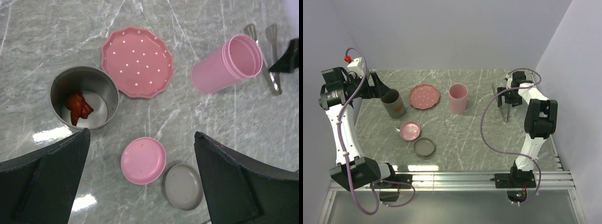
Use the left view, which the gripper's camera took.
Q1. Please say if the pink round tub near (229, 64) is on the left or right of the tool.
A1. right

Q2. Report the distance the pink round tub near (229, 64) lies ahead of the fingertips along the gripper's heading.
A2. 27.3 cm

Q3. Which one is closer to the fingertips here, the pink dotted plate near (138, 61) or the pink lid near (143, 160)?
A3. the pink lid

Q4. Along the tool's pointing axis, how far past the tip is the grey round tub near (84, 98)?
A4. 21.1 cm

Q5. Does the end effector have to travel left to line up with the grey round tub near (84, 98)? Write 1 for yes and 0 for no.
A5. 1

Q6. Please say distance from gripper finger tip until the grey lid near (183, 185).
A6. 38.3 cm

